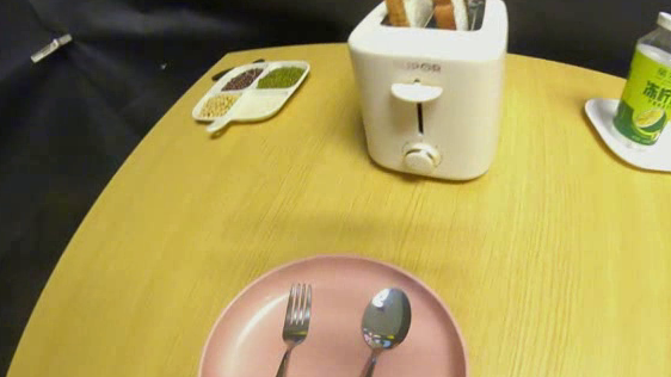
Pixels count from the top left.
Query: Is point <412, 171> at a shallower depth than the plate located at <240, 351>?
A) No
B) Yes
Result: A
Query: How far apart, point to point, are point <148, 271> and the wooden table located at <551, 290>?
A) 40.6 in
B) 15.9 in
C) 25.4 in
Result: B
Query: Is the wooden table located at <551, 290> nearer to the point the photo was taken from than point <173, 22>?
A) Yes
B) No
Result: A
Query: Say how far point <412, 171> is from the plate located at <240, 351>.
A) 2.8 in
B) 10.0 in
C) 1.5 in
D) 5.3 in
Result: B
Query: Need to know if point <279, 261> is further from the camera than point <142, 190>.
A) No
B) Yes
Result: A
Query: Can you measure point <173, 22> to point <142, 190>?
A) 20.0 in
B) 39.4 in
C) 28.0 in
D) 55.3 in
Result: A
